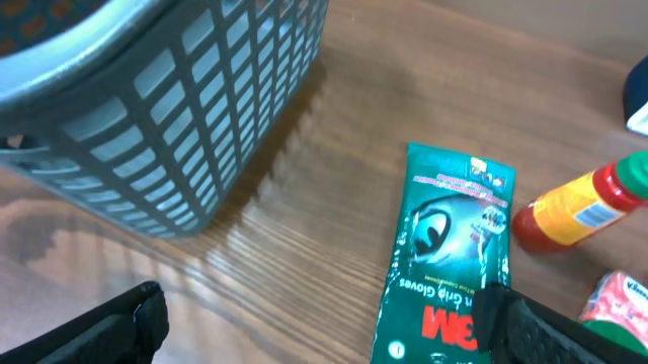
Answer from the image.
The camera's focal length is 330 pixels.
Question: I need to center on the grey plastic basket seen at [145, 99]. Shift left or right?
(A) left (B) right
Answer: A

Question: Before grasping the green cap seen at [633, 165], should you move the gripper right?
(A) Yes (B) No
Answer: A

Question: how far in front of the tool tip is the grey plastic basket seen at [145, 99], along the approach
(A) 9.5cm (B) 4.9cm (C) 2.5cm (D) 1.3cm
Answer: A

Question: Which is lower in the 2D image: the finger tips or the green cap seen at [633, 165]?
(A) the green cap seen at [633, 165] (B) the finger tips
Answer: B

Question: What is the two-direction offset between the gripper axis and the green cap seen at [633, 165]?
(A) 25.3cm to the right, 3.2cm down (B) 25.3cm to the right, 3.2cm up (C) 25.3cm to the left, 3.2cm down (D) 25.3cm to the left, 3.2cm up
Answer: A

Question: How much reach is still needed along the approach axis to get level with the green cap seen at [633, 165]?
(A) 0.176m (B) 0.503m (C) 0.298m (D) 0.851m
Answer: A

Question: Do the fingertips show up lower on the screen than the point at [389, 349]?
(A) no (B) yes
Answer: A

